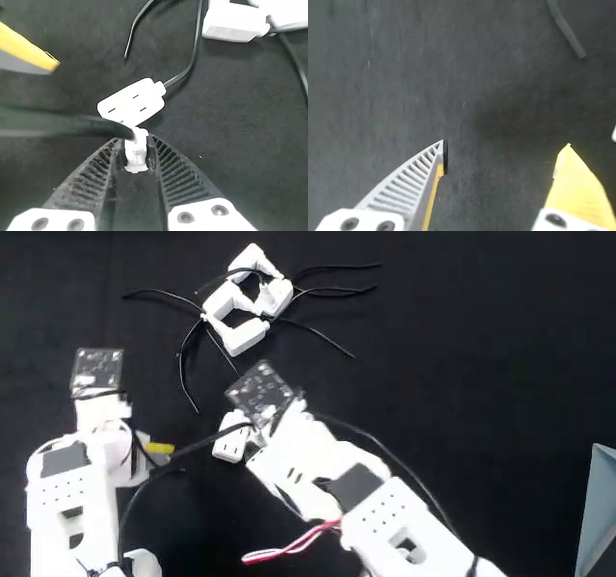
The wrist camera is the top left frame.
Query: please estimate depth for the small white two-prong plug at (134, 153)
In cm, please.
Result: 12.1
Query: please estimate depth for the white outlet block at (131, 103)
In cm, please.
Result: 17.6
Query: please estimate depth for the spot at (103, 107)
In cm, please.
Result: 17.4
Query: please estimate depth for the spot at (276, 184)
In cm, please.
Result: 18.8
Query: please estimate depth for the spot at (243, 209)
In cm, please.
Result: 18.1
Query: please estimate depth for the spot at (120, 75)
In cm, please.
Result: 20.3
